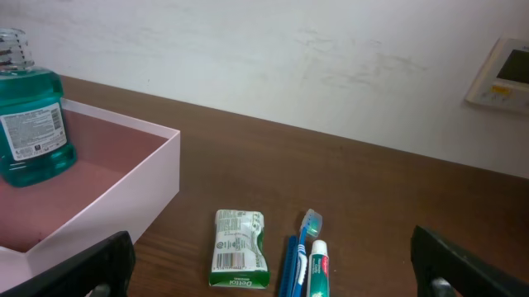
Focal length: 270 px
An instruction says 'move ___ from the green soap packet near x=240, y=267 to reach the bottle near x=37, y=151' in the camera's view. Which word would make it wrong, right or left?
Right
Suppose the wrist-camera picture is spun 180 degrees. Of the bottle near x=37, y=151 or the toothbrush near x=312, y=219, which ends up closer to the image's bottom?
The bottle
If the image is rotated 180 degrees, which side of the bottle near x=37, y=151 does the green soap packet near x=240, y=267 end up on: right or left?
Left
